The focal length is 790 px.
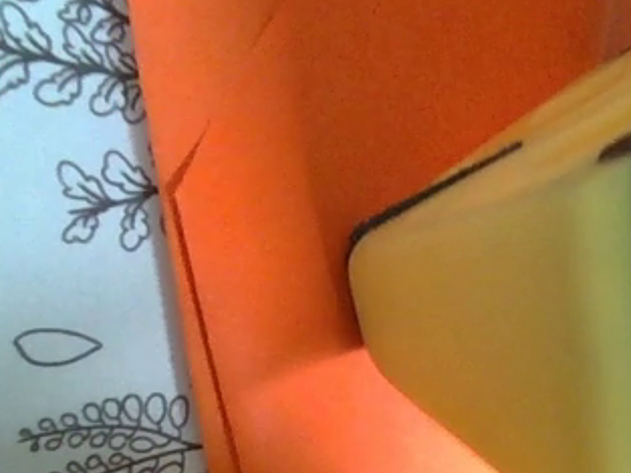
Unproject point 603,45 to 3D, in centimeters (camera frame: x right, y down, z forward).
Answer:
(3.9, -2.6, 10.7)

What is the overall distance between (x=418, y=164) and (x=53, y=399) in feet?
0.15

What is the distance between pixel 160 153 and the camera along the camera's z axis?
76 mm

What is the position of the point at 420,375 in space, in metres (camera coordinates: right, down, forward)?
(0.010, 0.014, 0.076)

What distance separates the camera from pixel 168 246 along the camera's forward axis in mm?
77

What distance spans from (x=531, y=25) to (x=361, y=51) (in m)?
0.03

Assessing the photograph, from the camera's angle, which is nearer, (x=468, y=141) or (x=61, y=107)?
(x=61, y=107)

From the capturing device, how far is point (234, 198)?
79mm

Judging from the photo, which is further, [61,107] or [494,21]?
[494,21]

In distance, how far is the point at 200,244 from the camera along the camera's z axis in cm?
7.8

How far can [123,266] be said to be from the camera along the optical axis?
0.07 meters

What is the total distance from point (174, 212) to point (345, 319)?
2.2 centimetres

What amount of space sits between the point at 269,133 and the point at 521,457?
0.04 meters

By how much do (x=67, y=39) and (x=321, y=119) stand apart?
2.5 centimetres

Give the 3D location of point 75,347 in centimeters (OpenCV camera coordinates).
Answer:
(-2.1, 1.0, 7.3)

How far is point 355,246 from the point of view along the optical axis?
0.08 metres

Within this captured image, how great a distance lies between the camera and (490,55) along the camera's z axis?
0.316 ft

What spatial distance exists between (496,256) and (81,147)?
0.04 metres

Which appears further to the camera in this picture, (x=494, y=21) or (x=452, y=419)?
(x=494, y=21)

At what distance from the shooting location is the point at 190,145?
0.254ft

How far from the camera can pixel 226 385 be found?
79 millimetres
